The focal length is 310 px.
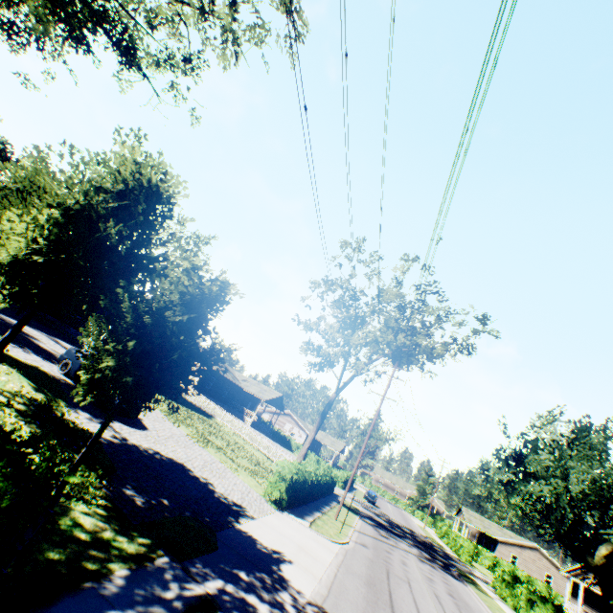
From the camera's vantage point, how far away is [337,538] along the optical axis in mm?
15969

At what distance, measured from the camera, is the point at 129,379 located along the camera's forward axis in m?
6.79

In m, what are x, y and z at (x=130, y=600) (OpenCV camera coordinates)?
(-2.94, 4.91, 5.12)

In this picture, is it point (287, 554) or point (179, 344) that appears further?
point (287, 554)

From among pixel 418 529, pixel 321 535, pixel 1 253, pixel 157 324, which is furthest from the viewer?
pixel 418 529

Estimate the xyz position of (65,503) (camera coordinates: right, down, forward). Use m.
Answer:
(-5.28, 4.32, 6.72)

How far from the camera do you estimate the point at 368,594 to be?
11.1 metres

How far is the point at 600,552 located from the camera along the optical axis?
17.2 m

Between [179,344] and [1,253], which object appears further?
[1,253]

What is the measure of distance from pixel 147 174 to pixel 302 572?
1351cm

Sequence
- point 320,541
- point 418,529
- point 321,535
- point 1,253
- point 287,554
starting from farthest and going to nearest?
point 418,529 > point 321,535 > point 320,541 > point 287,554 > point 1,253

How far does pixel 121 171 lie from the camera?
938 centimetres

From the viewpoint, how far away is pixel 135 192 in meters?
9.96

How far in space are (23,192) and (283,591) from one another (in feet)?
51.1

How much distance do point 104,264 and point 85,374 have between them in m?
4.42

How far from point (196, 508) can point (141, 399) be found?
5.15m

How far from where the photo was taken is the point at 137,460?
1076 cm

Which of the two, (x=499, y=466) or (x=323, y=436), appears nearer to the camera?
(x=499, y=466)

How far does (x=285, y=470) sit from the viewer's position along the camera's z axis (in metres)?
16.1

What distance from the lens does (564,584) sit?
49250 millimetres

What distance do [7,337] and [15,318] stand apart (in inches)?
535

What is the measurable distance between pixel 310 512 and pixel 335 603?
33.0 feet

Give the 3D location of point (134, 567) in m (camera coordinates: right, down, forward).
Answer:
(-3.32, 5.04, 5.92)
